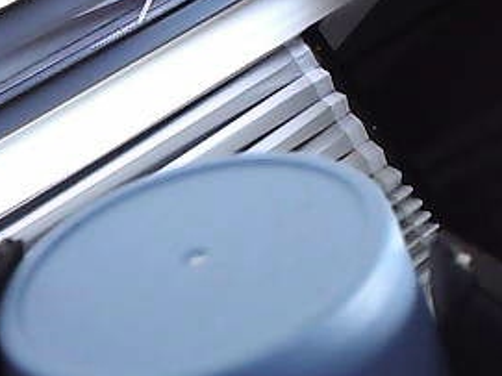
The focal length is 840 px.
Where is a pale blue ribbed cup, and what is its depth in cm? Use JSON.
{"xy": [219, 345], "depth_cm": 9.5}
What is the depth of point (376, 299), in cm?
10.0
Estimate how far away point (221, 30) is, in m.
2.848
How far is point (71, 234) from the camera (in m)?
0.121
